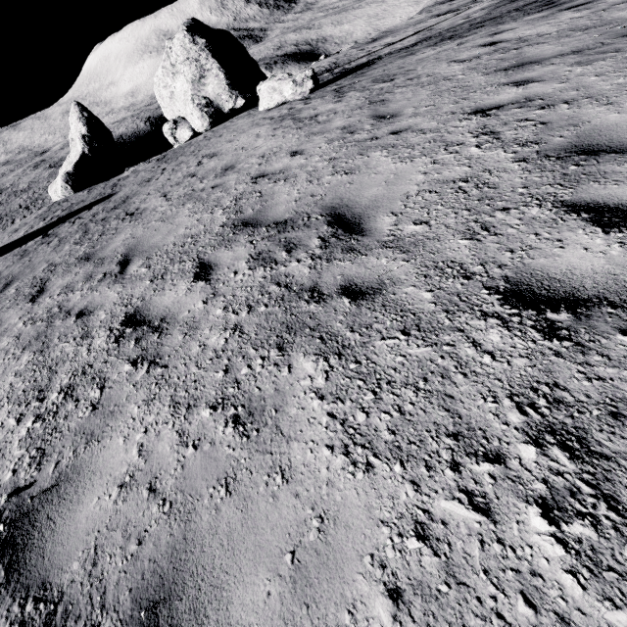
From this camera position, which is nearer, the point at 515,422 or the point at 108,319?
the point at 515,422

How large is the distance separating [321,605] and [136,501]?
139cm

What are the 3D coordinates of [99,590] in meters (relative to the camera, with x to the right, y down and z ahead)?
(-1.21, 1.56, 1.77)

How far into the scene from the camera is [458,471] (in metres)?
1.58

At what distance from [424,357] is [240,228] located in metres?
3.63

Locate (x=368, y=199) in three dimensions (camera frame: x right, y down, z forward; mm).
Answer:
(711, -1466, 4027)

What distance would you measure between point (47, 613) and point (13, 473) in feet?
4.57

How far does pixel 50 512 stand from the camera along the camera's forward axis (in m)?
2.24

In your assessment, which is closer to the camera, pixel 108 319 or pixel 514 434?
pixel 514 434

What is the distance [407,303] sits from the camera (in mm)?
2514

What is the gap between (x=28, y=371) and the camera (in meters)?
3.82

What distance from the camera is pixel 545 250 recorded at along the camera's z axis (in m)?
2.41

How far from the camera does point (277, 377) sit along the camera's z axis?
7.91 feet

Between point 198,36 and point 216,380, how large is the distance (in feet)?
83.5

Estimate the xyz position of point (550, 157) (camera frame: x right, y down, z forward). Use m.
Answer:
(2.45, -1.62, 3.25)

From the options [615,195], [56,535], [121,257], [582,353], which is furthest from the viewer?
[121,257]

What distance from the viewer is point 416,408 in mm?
1881

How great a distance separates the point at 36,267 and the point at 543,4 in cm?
1574

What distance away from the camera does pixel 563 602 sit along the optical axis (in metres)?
1.18

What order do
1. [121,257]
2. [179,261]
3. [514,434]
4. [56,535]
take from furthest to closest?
[121,257] → [179,261] → [56,535] → [514,434]

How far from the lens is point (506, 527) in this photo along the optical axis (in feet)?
4.52

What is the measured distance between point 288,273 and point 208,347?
114 cm

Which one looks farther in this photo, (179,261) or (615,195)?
(179,261)
